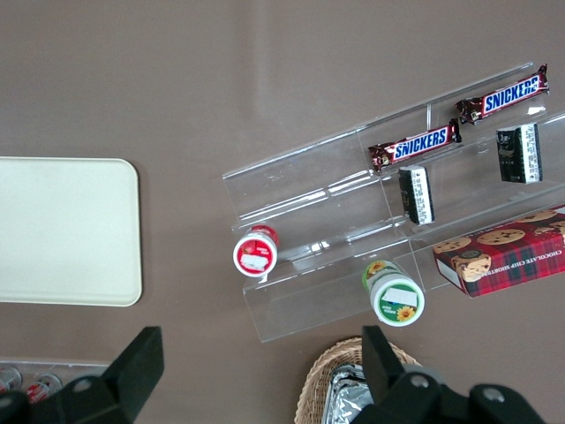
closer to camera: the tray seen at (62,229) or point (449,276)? point (449,276)
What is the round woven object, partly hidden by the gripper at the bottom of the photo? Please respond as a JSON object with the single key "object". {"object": "wicker basket"}
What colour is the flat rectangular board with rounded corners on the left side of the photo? Pale off-white
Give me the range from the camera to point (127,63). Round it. around 57cm
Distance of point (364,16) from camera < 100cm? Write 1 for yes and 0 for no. 1
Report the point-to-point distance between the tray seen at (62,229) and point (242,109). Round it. around 38cm
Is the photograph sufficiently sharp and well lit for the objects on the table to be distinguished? Yes, the scene is adequately lit and the objects on the table are reasonably sharp.
